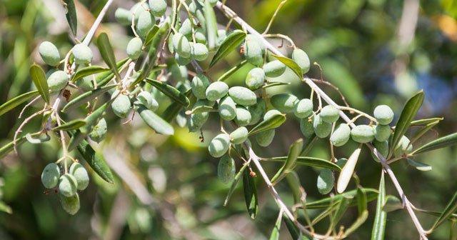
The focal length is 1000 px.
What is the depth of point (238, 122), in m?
0.654
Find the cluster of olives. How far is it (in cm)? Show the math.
Pixel: (66, 184)
Edge pixels: (51, 163), (78, 209)
Size in the image = √((78 - 51)² + (209 - 163)²) = 53 px
True size ≈ 3.5 cm
Depth = focal length · true size / size in the image = 1000 · 3.5 / 53 = 66.0 cm
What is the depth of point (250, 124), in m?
0.668
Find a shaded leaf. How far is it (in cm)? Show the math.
Pixel: (40, 81)
Edge pixels: (33, 64), (48, 103)
Size in the image = √((48 - 33)² + (103 - 64)²) = 42 px
True size ≈ 2.6 cm
Depth = focal length · true size / size in the image = 1000 · 2.6 / 42 = 61.9 cm
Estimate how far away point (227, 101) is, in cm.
64.7
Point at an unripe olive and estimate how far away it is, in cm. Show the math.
Pixel: (253, 51)
Edge pixels: (249, 34), (257, 66)
Size in the image = √((257 - 249)² + (66 - 34)²) = 33 px
True size ≈ 2.1 cm
Depth = focal length · true size / size in the image = 1000 · 2.1 / 33 = 63.6 cm
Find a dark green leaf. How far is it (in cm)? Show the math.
Pixel: (406, 118)
Edge pixels: (388, 155), (420, 91)
Size in the image = √((420 - 388)² + (155 - 91)²) = 72 px
True size ≈ 4.7 cm
Depth = focal length · true size / size in the image = 1000 · 4.7 / 72 = 65.3 cm
